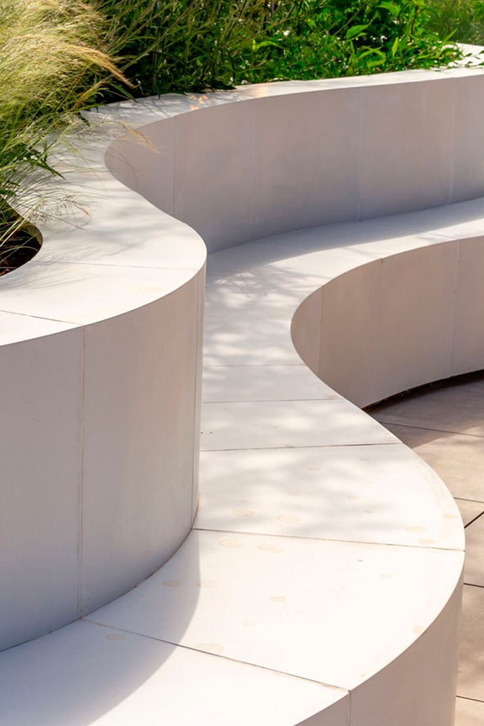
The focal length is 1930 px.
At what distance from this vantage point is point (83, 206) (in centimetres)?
615

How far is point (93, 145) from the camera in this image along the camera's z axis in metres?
8.31

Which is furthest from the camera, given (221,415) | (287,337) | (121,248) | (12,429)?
(287,337)

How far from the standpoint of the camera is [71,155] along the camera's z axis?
7.68m

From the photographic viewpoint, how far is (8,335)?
403 centimetres

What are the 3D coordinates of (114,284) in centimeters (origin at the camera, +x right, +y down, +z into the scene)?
(-31, -19, 472)

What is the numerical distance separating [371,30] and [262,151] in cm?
356

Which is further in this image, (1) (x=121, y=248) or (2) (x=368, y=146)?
(2) (x=368, y=146)

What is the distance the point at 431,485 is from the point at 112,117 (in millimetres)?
4209

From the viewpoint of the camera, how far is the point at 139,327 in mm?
4378

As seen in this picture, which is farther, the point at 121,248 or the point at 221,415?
the point at 221,415

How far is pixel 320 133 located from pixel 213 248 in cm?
122

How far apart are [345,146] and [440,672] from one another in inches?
286

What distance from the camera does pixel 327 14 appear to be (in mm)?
13720

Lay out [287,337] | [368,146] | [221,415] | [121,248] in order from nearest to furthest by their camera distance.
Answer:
1. [121,248]
2. [221,415]
3. [287,337]
4. [368,146]

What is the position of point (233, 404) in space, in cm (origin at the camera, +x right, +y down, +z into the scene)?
(-3, 15, 690)

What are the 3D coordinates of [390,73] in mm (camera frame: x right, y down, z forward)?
(992, -1930, 12852)

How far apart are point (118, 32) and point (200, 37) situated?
0.68m

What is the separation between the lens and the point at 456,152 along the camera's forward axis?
41.3ft

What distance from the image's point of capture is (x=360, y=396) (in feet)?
33.2

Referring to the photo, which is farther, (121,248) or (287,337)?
(287,337)

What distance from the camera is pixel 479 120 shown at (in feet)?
42.0

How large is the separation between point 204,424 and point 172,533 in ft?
5.26
